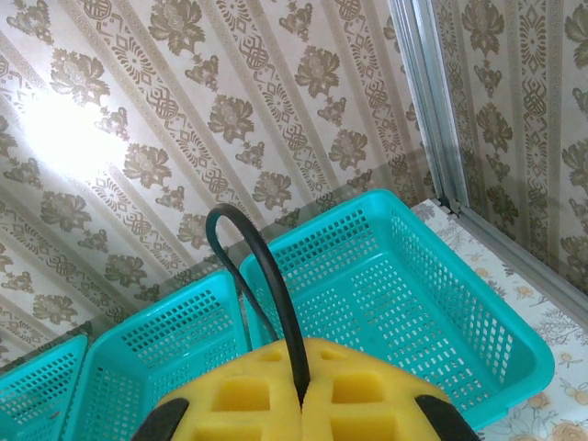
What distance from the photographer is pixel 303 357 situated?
0.072 meters

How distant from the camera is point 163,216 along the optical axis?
56.8 centimetres

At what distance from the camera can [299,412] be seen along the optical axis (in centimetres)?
6.1

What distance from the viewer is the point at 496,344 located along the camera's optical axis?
36.2 cm

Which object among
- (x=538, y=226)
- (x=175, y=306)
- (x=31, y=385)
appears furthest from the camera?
(x=31, y=385)

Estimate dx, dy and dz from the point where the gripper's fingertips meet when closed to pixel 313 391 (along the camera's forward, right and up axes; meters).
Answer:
(-0.027, 0.002, 0.004)

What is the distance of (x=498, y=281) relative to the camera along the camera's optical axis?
1.573 ft

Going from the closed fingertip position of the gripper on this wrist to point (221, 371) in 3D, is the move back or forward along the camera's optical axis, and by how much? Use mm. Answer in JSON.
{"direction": "back", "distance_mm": 19}

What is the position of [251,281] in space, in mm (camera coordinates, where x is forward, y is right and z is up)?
(537, -68, -92)

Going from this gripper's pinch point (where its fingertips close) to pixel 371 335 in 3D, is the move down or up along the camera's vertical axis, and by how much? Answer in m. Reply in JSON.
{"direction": "down", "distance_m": 0.124}

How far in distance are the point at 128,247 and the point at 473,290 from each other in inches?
19.85

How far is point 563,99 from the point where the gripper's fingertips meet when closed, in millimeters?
392

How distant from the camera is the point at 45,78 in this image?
436mm

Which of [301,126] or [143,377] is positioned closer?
[301,126]

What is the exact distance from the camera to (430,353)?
1.457 feet

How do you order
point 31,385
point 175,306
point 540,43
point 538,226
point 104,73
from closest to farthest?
point 540,43, point 104,73, point 538,226, point 175,306, point 31,385

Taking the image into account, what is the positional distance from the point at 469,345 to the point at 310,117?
0.377 meters

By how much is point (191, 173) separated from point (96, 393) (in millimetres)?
350

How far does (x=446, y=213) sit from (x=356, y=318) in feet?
0.799

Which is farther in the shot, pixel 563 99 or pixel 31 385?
pixel 31 385

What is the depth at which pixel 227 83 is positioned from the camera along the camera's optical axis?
491mm

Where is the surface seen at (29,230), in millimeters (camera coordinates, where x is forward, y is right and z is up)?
(527, -396, -15)

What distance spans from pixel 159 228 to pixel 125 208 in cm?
6.0

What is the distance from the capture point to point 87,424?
47.7 cm

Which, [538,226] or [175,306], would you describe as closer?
[538,226]

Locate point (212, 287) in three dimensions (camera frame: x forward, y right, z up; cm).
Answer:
(57.4, -13.4, -10.7)

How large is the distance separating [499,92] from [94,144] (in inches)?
20.77
